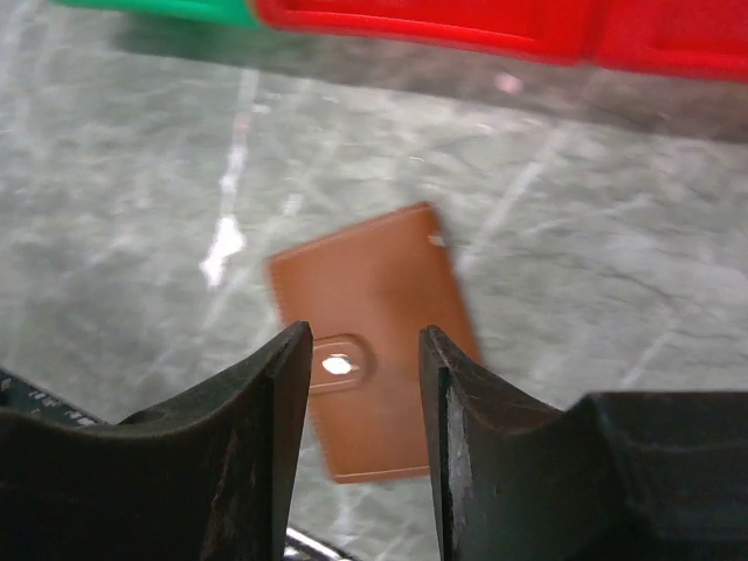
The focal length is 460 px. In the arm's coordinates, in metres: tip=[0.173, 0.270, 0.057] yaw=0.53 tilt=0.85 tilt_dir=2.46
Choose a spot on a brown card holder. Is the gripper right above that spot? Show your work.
Brown card holder: pixel (369, 283)
Spot straight below the gripper: (408, 311)
Error right in the picture ≈ -0.016 m
Error up in the picture ≈ 0.010 m
Picture right, in the arm's axes = (cos(yaw), sin(yaw)) = (cos(0.53), sin(0.53)) = (0.863, 0.506)
Picture up, in the arm's axes = (-sin(yaw), cos(yaw)) = (-0.506, 0.863)
Move = error right × picture right + error up × picture up = -0.016 × (0.863, 0.506) + 0.010 × (-0.506, 0.863) = (-0.019, 0.001) m
New position = tip + move = (0.173, 0.270) + (-0.019, 0.001) = (0.154, 0.271) m
Length of the move = √((-0.019)² + 0.001²) = 0.019 m
Lined up (within 0.02 m)? 0.019 < 0.02, so yes
